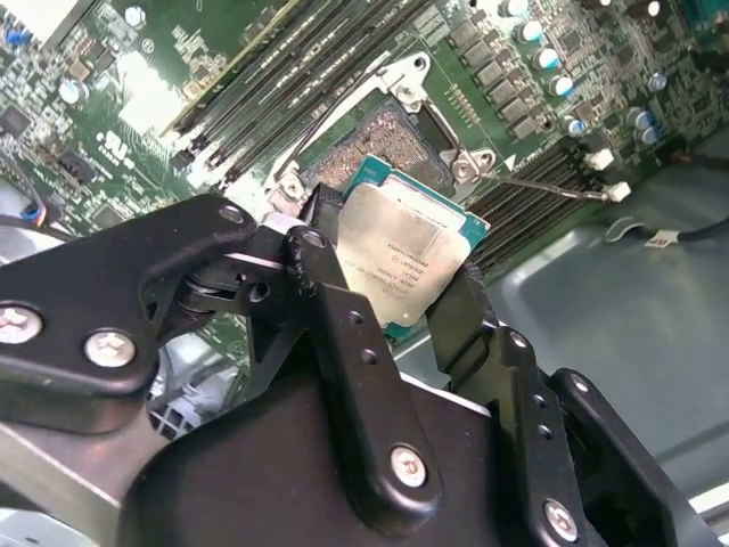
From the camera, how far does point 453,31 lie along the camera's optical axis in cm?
19.4

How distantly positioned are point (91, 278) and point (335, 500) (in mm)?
51

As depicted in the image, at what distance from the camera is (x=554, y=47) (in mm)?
202

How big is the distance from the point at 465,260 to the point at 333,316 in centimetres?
7.8

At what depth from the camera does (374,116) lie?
21.1 cm

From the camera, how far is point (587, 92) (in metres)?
0.212

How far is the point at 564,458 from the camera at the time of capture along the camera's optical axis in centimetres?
8.3

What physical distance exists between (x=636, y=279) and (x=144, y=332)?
0.204 meters

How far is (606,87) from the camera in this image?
0.211 meters

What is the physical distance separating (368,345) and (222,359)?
23.9 cm

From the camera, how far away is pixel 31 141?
8.45 inches

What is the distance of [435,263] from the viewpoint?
0.480 feet

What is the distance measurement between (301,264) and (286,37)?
13.9 cm

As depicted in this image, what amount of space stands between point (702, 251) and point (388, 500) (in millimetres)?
192

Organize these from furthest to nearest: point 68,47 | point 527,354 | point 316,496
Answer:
point 68,47
point 527,354
point 316,496

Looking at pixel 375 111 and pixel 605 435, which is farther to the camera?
pixel 375 111

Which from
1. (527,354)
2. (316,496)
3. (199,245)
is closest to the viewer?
(316,496)

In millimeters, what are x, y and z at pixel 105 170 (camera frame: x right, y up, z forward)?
(-128, 50, 222)

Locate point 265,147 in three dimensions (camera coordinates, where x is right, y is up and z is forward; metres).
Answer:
(-0.047, 0.059, 0.217)

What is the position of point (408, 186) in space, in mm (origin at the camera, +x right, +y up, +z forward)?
(14, 26, 138)

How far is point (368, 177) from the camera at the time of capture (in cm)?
13.6

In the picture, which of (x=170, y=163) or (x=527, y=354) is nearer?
(x=527, y=354)
